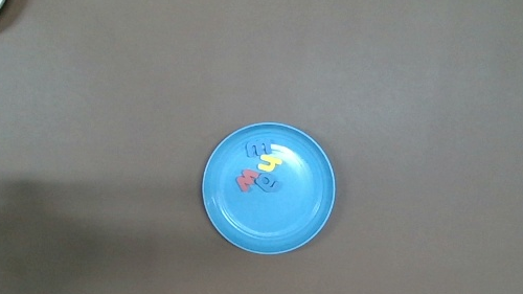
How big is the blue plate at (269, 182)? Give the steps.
Physical span ≈ 19.7 cm
Edges: (203, 188), (335, 188)
Span in the image = 335 − 203 = 132 px
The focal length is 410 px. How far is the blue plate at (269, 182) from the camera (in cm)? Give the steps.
Distance = focal length × physical span / span in the image = 410 × 19.7 / 132 = 61.2 cm
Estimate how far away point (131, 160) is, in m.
0.62
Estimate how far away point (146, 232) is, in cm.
63.9
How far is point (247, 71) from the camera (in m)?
0.60
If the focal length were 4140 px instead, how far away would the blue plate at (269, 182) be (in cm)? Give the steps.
Distance = focal length × physical span / span in the image = 4140 × 19.7 / 132 = 617.9 cm
